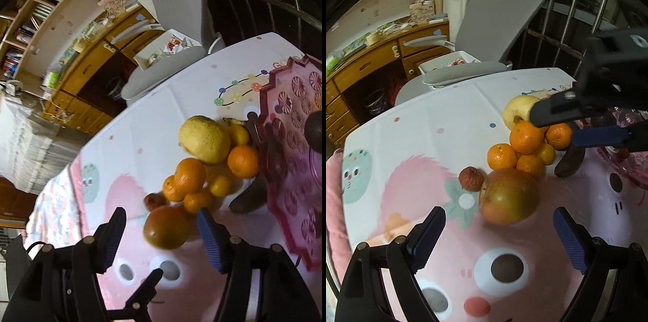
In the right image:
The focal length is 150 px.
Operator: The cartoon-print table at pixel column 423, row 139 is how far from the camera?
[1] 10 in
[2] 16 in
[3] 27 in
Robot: 1
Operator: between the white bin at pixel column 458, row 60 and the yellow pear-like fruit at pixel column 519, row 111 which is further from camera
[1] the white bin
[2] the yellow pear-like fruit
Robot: 1
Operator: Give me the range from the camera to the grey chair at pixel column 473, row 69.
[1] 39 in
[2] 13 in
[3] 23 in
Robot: 2
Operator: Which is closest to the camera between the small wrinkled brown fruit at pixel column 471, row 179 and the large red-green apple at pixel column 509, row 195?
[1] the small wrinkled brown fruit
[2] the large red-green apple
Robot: 2
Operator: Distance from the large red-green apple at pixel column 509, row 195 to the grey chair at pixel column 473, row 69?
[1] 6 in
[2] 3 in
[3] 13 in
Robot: 3
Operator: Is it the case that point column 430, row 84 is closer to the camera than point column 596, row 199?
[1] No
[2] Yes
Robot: 1
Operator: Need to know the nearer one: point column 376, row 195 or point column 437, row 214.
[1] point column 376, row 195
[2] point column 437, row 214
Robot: 2
